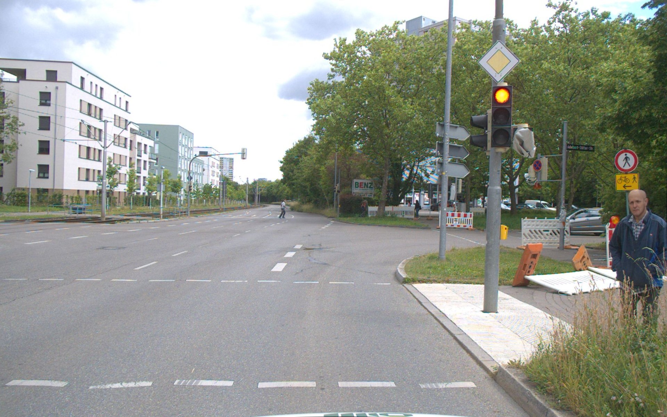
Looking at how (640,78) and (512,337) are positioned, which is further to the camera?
(640,78)

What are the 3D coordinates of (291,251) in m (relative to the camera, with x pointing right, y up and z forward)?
(-1.42, -1.34, 16.97)

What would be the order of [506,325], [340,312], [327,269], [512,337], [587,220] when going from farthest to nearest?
1. [587,220]
2. [327,269]
3. [340,312]
4. [506,325]
5. [512,337]

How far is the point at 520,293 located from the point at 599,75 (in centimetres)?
1317

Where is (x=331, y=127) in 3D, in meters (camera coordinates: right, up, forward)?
(-0.54, 5.59, 42.33)

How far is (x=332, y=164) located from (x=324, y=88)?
692 inches

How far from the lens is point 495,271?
12162 mm

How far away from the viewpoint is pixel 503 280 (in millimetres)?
11064

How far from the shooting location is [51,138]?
70.0 m

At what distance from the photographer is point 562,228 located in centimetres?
1962

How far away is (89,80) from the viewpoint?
253ft

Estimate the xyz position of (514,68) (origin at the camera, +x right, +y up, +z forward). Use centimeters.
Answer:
(243, 179, 776)

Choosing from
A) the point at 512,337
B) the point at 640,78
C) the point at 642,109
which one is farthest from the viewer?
the point at 640,78

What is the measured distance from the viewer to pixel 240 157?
174ft

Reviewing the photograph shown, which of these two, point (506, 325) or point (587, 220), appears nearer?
point (506, 325)

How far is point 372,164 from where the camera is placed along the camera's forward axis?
4909 centimetres

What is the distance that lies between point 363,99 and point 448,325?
117 feet

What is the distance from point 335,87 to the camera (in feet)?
145

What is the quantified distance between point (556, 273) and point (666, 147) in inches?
439

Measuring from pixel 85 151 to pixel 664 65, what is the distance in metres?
74.5

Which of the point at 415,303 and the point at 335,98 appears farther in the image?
the point at 335,98

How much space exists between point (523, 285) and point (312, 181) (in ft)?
205

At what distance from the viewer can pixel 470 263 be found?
1327cm
